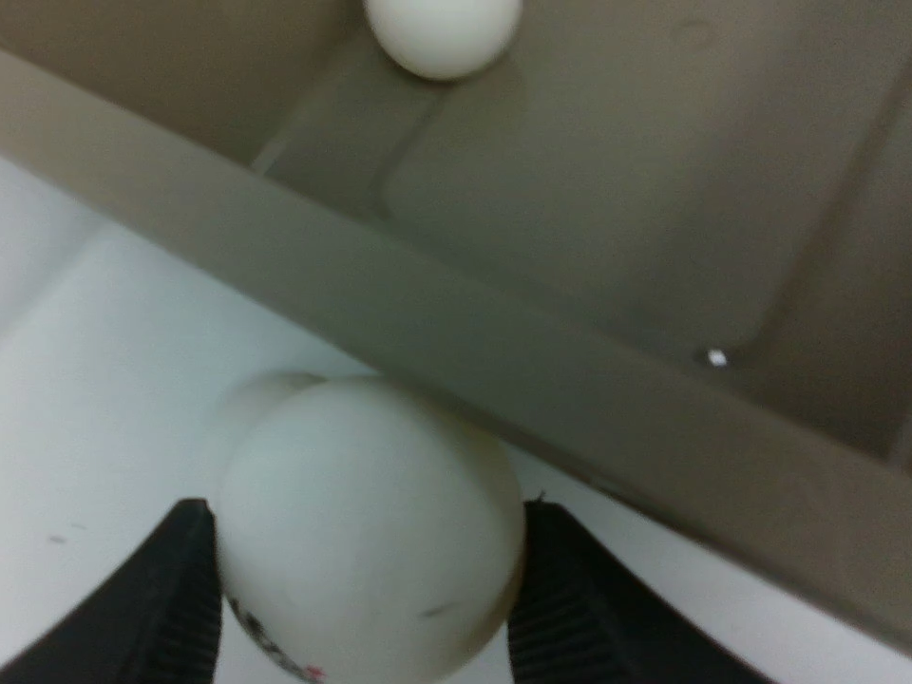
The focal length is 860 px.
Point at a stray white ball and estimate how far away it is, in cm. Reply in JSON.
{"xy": [442, 36], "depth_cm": 20.9}
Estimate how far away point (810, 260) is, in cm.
18.9
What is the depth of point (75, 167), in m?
0.117
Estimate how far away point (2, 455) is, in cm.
22.1
